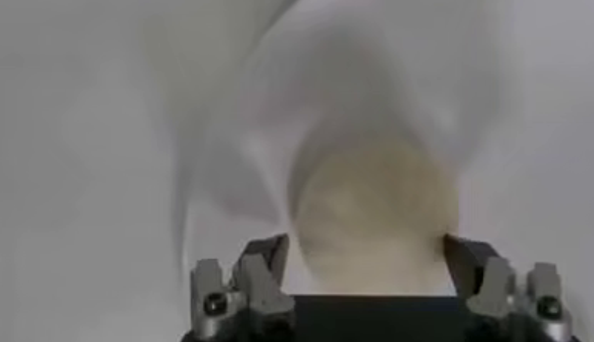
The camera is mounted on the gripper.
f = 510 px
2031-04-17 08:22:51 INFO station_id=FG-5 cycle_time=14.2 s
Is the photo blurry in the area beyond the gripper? Yes, it's blurry.
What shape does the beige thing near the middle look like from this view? Roughly round
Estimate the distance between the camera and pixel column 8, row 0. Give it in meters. 0.243 m
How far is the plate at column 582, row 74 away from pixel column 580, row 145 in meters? 0.039 m
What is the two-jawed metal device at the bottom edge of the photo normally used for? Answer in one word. Gripping
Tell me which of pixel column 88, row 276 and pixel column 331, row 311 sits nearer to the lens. Pixel column 331, row 311
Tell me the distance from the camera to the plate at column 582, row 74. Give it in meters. 0.263 m
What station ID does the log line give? The station ID is FG-5.
